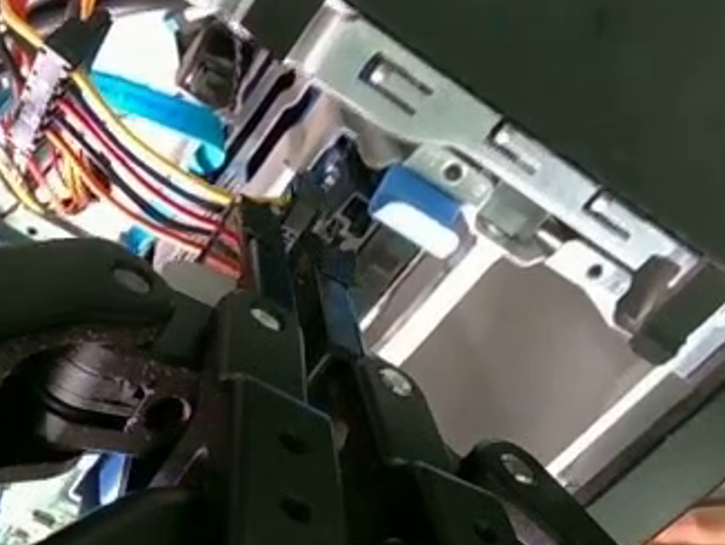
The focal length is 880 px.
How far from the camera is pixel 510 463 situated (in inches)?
4.89

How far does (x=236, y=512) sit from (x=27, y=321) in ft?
0.105

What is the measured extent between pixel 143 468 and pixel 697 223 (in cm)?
10.4

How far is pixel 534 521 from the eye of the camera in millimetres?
114

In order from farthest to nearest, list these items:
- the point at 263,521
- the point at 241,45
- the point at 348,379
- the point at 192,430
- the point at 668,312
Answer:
the point at 241,45
the point at 668,312
the point at 348,379
the point at 192,430
the point at 263,521

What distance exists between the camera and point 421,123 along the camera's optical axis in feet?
0.494

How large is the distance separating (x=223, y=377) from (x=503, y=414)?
0.161 meters

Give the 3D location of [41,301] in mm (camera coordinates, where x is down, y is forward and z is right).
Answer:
(3, 93, -35)

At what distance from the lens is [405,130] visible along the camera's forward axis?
0.151 meters

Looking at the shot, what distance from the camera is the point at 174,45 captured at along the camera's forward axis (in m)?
0.300

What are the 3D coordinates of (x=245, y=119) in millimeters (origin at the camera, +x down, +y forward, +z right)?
(-42, 241, -32)

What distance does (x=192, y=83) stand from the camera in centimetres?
27.5

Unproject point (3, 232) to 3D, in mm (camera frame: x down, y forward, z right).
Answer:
(-16, 317, -135)

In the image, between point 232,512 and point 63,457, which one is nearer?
point 232,512

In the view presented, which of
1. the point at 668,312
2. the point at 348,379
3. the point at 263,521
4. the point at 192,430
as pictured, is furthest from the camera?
the point at 668,312

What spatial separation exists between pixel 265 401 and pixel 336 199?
0.083 meters

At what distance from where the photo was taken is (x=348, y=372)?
13.1 cm

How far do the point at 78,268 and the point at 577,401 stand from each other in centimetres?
14.5

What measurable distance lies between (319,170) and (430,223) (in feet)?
0.085

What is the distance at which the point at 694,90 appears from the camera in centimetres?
15.0

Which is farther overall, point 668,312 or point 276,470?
point 668,312

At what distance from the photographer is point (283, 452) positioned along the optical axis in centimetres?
8.9

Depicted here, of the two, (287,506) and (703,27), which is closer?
(287,506)
